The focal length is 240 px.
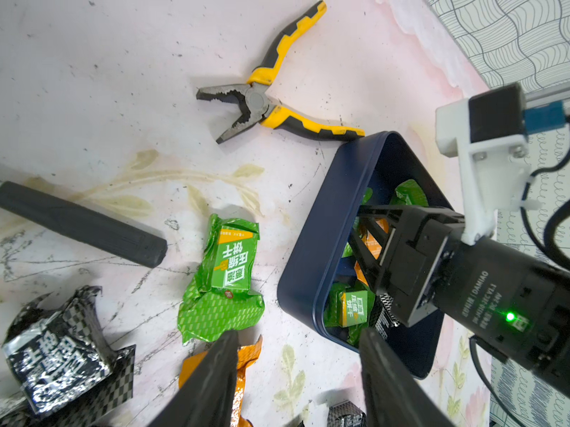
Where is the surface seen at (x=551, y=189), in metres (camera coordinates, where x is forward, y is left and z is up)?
(0.524, -0.628, 0.054)

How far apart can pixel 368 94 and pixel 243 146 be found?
0.184 m

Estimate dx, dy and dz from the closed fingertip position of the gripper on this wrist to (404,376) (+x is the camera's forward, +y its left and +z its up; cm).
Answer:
(-2.8, -2.8, 0.4)

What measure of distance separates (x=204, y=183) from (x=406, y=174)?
220 mm

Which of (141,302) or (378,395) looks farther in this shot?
(141,302)

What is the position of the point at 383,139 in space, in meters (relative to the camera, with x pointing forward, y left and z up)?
(0.211, -0.090, 0.063)

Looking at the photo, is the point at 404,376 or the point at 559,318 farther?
the point at 559,318

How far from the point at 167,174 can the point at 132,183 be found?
2.1cm

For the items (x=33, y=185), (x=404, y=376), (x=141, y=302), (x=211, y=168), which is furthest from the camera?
(x=211, y=168)

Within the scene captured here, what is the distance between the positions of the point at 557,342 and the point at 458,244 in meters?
0.061

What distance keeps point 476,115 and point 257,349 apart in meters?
0.217

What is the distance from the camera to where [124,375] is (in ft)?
0.471

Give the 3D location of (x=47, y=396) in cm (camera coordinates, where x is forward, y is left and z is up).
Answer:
(12.8, 11.7, -8.5)

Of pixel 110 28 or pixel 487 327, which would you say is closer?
pixel 487 327

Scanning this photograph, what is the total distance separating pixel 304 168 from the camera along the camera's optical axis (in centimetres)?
23.8

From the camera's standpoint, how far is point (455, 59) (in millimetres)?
422

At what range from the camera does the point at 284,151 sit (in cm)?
22.5

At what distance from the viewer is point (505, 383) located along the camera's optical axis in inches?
21.37

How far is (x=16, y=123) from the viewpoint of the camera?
0.137 meters

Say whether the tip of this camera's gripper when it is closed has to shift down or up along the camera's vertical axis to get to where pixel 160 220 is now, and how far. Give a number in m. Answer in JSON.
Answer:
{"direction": "up", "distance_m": 0.044}

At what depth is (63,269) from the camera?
14.7 centimetres

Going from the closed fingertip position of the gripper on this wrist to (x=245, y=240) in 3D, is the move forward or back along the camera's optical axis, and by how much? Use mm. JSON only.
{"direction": "forward", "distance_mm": 90}

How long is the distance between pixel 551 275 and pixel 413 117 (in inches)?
11.07

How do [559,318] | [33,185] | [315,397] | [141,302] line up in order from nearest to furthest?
1. [559,318]
2. [33,185]
3. [141,302]
4. [315,397]

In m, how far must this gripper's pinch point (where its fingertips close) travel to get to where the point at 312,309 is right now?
0.082

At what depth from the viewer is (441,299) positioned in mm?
150

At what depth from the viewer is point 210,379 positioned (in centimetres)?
7.2
